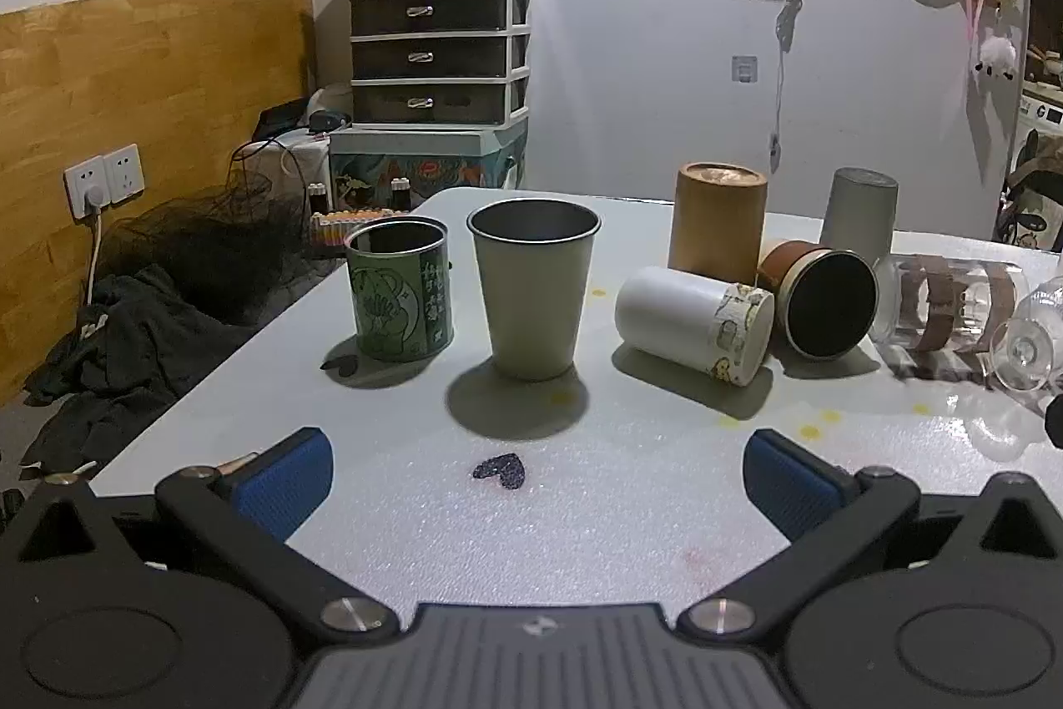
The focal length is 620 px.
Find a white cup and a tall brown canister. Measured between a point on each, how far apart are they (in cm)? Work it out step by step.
White cup: at (707, 326), depth ≈ 37.2 cm
Tall brown canister: at (717, 201), depth ≈ 40.9 cm
Offset in the image plane ≈ 8.4 cm
Depth offset = 40.9 - 37.2 = 3.7 cm
Total distance = √(offset in the image plane² + depth offset²) = √(8.4² + 3.7²) = 9.2 cm
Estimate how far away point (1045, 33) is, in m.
2.250
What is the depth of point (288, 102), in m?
1.291
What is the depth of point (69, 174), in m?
0.742
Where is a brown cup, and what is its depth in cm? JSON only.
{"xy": [823, 291], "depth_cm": 40.2}
